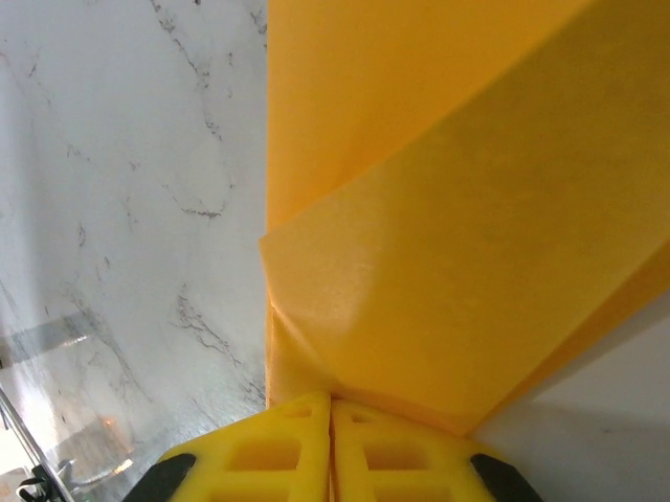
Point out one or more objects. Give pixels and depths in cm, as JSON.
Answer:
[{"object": "paper", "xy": [440, 261], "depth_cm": 6.2}]

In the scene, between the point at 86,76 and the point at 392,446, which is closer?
the point at 392,446

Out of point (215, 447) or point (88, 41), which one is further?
point (88, 41)

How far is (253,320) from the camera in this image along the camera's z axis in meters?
0.11

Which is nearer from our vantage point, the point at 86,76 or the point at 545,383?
the point at 545,383

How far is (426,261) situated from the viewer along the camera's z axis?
64 millimetres

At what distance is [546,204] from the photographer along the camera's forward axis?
5.2 centimetres

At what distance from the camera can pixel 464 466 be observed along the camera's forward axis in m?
0.06

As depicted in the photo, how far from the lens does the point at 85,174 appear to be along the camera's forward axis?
16.0 cm

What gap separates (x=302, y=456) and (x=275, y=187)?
52 millimetres

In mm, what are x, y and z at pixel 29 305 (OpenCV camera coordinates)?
(-221, 37, 295)

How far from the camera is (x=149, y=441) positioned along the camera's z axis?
7.39 inches

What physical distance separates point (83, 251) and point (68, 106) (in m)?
0.06

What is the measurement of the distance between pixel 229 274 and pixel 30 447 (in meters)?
0.56

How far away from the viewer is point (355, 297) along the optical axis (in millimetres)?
75

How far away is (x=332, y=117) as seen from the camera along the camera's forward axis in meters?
0.07

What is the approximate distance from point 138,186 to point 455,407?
0.375 feet

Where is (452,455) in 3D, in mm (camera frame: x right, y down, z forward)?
(18, 31, 64)
